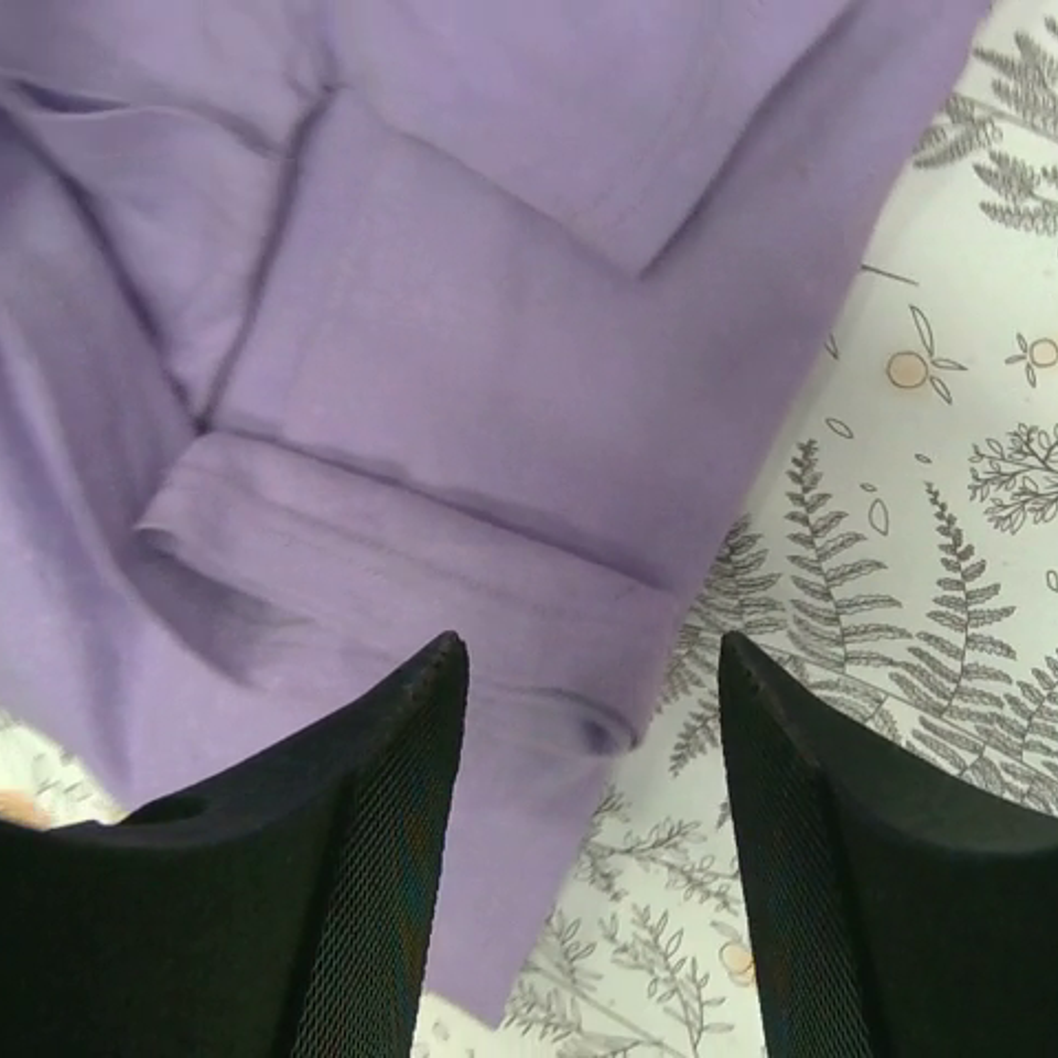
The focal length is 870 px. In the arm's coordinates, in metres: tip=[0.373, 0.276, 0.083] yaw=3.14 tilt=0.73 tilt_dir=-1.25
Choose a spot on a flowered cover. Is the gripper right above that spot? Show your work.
Flowered cover: pixel (1017, 538)
Spot straight below the gripper: (672, 565)
Offset right in the image ≈ 0.078 m
Offset up in the image ≈ 0.011 m
Image right, in the arm's axes = (cos(yaw), sin(yaw)) = (cos(3.14), sin(3.14)) = (-1.000, 0.002)
Image up, in the arm's axes = (-sin(yaw), cos(yaw)) = (-0.002, -1.000)
Move = offset right × image right + offset up × image up = 0.078 × (-1.000, 0.002) + 0.011 × (-0.002, -1.000) = (-0.078, -0.011) m
Target = tip + move = (0.373, 0.276) + (-0.078, -0.011) = (0.295, 0.265) m
Distance to move = √((-0.078)² + (-0.011)²) = 0.079 m
Lined up (within 0.02 m)? 0.079 ≥ 0.02, so no
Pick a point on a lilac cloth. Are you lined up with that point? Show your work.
Lilac cloth: pixel (360, 329)
Spot straight below the gripper: (672, 565)
Offset right in the image ≈ -0.082 m
Offset up in the image ≈ 0.058 m
Image right, in the arm's axes = (cos(yaw), sin(yaw)) = (cos(3.14), sin(3.14)) = (-1.000, 0.002)
Image up, in the arm's axes = (-sin(yaw), cos(yaw)) = (-0.002, -1.000)
Move = offset right × image right + offset up × image up = -0.082 × (-1.000, 0.002) + 0.058 × (-0.002, -1.000) = (0.082, -0.058) m
Target = tip + move = (0.373, 0.276) + (0.082, -0.058) = (0.455, 0.218) m
Distance to move = √(0.082² + (-0.058)²) = 0.100 m
Lined up (within 0.02 m)? 0.100 ≥ 0.02, so no
